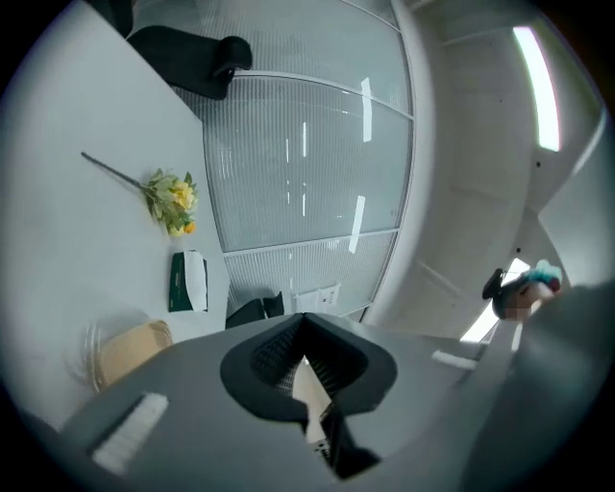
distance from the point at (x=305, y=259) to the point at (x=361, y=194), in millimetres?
687 mm.
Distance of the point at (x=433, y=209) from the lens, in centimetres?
160.8 cm.
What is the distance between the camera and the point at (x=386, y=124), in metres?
0.881 m.
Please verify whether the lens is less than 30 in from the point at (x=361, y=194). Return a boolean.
False
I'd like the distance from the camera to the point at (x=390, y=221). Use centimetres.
132.9 cm.
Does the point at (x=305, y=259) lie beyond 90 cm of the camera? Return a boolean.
True
